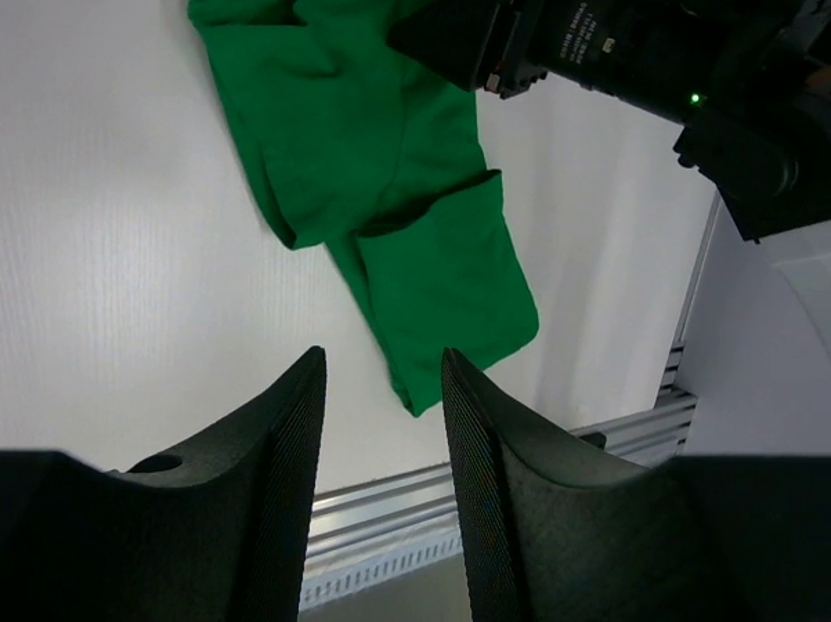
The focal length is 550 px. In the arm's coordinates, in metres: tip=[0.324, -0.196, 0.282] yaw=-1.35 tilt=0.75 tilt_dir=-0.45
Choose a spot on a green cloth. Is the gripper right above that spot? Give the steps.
Green cloth: at (357, 144)
Going straight down, the gripper lands at: (188, 214)
Gap right in the picture ≈ 0.115 m
Gap up in the picture ≈ 0.044 m
Picture right, in the arm's axes = (cos(yaw), sin(yaw)) = (cos(-1.35), sin(-1.35)) = (0.219, -0.976)
Picture up, in the arm's axes = (-sin(yaw), cos(yaw)) = (0.976, 0.219)
Move = gap right · picture right + gap up · picture up = 0.115 · (0.219, -0.976) + 0.044 · (0.976, 0.219) = (0.068, -0.103) m
Goal = tip + move = (0.324, -0.196) + (0.068, -0.103) = (0.392, -0.299) m
Distance to move = √(0.068² + (-0.103)²) = 0.123 m
Lined up (within 0.02 m)? 0.123 ≥ 0.02, so no
